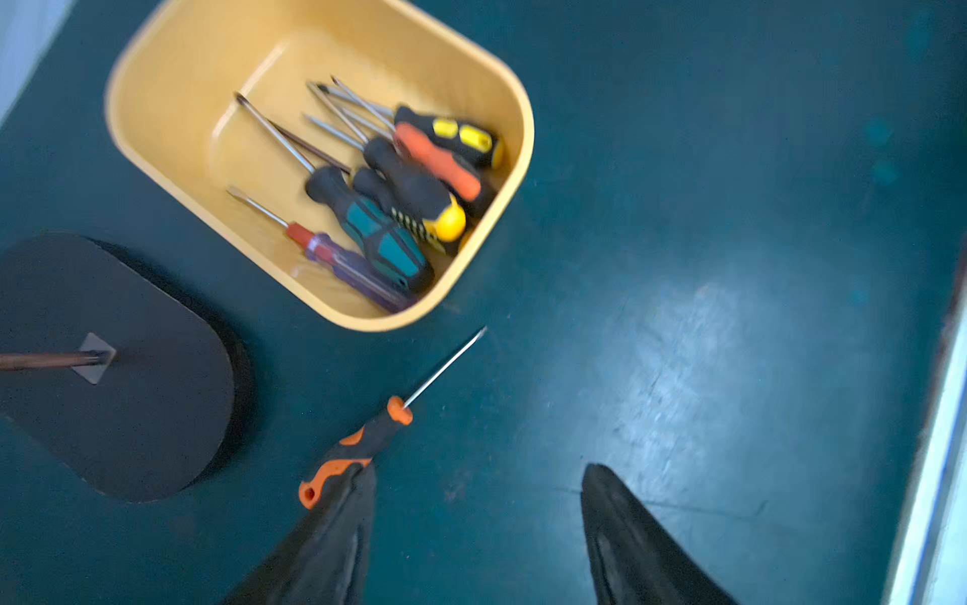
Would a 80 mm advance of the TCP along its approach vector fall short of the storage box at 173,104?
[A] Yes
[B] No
A
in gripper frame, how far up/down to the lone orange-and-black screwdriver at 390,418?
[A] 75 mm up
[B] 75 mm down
B
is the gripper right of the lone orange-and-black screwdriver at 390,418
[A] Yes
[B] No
A
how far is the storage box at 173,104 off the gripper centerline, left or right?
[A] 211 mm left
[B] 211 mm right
A
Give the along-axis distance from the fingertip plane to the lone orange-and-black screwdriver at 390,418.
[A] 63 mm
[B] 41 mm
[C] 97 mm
C
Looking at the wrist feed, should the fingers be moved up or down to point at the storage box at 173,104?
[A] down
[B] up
B
